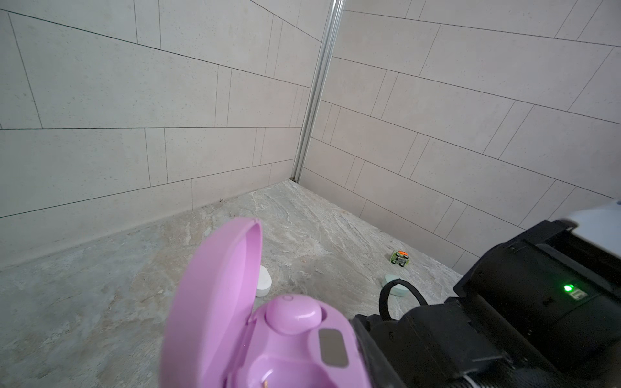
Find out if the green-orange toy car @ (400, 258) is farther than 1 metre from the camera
No
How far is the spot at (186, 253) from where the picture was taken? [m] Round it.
0.45
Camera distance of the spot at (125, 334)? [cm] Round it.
29
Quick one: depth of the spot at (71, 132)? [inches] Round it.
14
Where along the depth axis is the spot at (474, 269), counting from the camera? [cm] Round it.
18
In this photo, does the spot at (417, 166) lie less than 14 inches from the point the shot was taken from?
No
